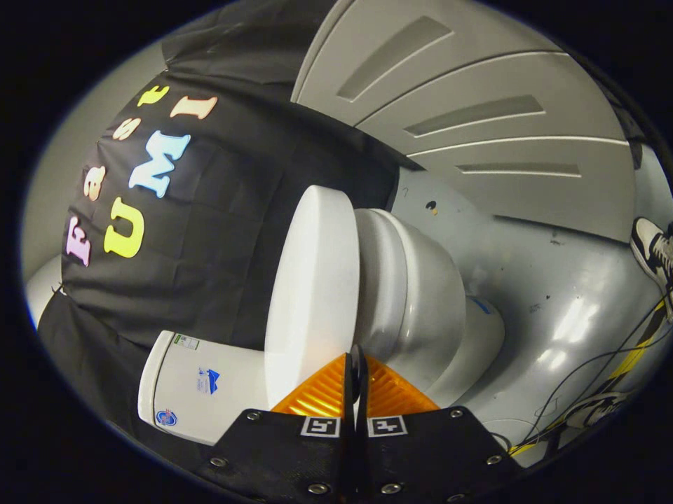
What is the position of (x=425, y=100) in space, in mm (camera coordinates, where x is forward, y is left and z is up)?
(162, -80, 170)

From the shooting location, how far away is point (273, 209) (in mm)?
953

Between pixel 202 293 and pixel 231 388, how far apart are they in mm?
747

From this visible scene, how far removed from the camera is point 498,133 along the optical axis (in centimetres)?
14.8

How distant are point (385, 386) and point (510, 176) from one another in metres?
0.29

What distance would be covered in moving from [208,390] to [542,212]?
0.65 meters

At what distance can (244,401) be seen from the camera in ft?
0.98

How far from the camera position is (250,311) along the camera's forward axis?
99.5cm

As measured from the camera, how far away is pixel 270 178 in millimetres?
929

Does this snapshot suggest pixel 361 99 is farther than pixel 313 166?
No

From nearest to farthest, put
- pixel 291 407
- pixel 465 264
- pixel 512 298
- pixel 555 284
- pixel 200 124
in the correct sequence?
pixel 291 407, pixel 555 284, pixel 512 298, pixel 465 264, pixel 200 124

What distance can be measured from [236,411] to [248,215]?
846 mm

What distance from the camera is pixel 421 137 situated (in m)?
0.24

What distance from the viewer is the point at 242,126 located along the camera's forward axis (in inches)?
33.67

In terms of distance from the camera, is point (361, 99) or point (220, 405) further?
point (220, 405)

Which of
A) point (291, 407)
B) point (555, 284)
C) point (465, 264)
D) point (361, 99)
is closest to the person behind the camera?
point (291, 407)

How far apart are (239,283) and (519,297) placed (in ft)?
3.33

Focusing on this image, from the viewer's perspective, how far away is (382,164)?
1.05 m

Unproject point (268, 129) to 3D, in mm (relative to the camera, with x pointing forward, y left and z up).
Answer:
(887, 326, 649)

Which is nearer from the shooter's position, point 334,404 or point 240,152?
point 334,404

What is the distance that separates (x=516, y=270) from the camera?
1.183 ft

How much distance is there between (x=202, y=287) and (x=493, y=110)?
1.15m

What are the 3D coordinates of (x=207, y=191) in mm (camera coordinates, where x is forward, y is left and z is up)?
(873, 578, 310)
